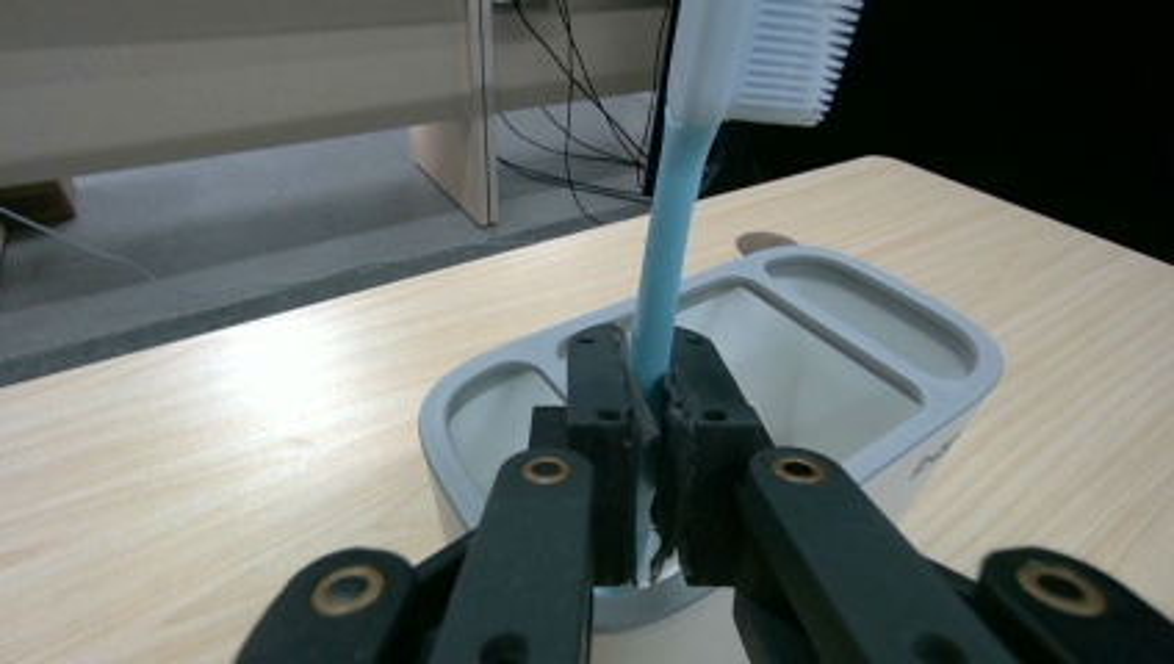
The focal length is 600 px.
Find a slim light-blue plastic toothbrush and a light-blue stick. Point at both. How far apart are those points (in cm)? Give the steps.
Slim light-blue plastic toothbrush: pixel (760, 87), depth ≈ 8.3 cm
Light-blue stick: pixel (688, 145), depth ≈ 8.2 cm
Gap in the image plane ≈ 1.3 cm
Depth gap = 8.3 − 8.2 = 0.1 cm
Total distance = √(gap in the image plane² + depth gap²) = √(1.3² + 0.1²) = 1.3 cm
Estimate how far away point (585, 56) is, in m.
1.589
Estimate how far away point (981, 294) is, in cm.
39.8
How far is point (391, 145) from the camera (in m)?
2.254
